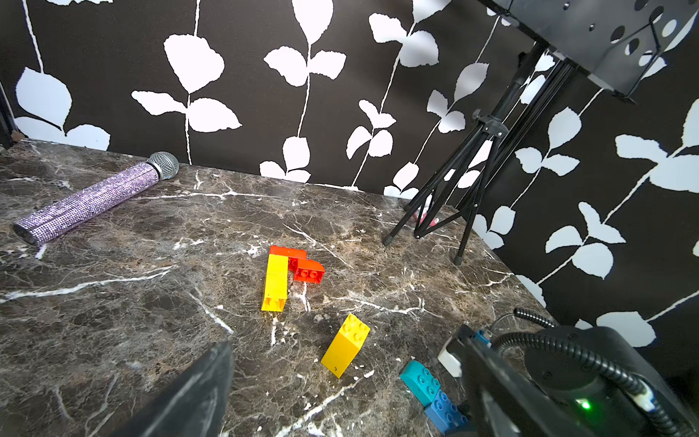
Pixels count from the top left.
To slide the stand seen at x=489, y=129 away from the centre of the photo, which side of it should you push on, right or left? Left.
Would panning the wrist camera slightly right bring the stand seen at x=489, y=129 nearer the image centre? Yes.
